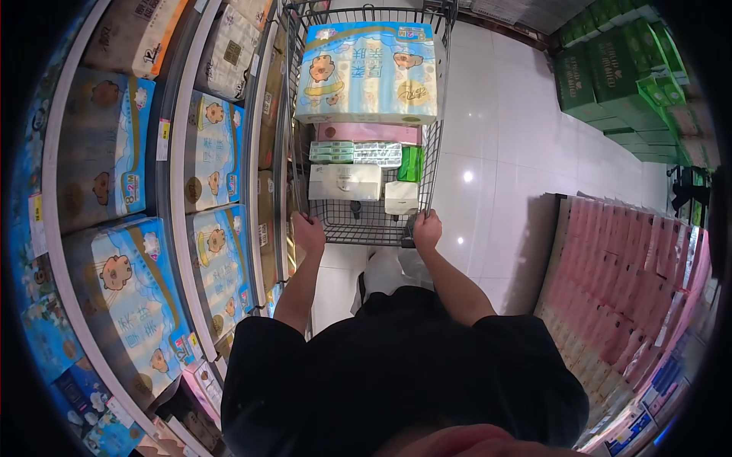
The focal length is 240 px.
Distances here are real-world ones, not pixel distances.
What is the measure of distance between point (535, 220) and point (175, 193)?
180.1cm

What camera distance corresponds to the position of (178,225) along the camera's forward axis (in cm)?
41.4

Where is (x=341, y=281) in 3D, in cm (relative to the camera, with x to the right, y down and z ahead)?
(-18.0, 36.5, 151.6)

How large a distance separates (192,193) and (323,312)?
3.918 feet

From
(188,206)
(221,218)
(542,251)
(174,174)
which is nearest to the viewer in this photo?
(174,174)

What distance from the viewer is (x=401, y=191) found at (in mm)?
706

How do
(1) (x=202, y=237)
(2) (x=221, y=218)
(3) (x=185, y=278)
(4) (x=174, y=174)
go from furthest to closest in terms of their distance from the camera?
(2) (x=221, y=218), (1) (x=202, y=237), (3) (x=185, y=278), (4) (x=174, y=174)

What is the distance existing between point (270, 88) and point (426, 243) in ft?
2.875

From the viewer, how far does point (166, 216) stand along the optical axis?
40.1cm

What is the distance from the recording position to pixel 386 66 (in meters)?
0.487

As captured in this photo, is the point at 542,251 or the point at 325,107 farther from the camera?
the point at 542,251

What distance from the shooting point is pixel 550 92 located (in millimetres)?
1065

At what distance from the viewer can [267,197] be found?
0.961 metres

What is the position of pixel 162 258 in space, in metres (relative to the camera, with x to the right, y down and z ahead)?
(-0.486, 0.076, 0.393)

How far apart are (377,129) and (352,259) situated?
0.946 metres

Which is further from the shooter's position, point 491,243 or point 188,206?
point 491,243

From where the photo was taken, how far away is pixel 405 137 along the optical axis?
2.334 feet

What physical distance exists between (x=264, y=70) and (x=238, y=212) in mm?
530

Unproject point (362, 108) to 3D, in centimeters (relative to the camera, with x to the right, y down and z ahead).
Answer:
(-1.5, -28.4, 51.6)

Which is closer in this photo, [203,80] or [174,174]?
[174,174]

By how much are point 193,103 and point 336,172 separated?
475mm

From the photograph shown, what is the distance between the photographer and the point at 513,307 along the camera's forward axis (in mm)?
1405

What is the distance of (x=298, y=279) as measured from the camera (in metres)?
0.493
